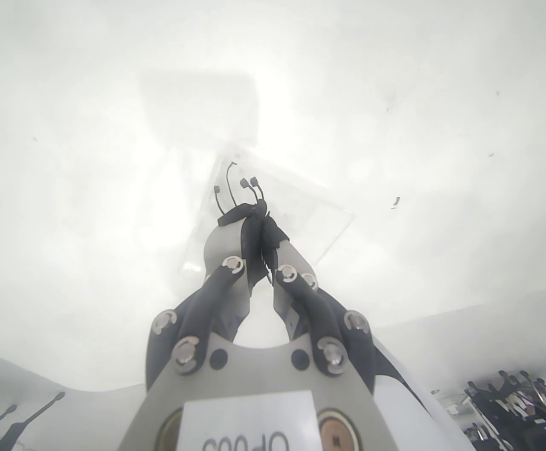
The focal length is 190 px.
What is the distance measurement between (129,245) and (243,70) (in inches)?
6.40

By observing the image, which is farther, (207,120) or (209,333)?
(207,120)

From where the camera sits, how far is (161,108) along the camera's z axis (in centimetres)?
12.0

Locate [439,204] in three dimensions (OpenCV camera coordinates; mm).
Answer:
(162, -18, 175)

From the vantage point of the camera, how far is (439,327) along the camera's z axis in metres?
1.727

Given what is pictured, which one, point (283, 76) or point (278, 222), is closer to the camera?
point (283, 76)

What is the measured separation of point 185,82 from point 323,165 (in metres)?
0.107

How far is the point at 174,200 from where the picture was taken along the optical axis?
0.494 feet

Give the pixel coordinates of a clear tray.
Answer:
(315, 214)

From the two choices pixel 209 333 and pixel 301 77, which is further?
pixel 301 77

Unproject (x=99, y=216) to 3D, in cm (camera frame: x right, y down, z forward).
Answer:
(-13.0, -0.6, 15.2)

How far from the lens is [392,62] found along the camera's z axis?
4.67 inches

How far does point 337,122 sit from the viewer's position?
13.3 centimetres

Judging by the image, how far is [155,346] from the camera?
6.7cm

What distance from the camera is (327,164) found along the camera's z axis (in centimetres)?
14.7

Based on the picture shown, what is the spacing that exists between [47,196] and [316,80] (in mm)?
206

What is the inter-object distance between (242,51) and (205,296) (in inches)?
5.27

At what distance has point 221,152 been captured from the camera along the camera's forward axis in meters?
0.136
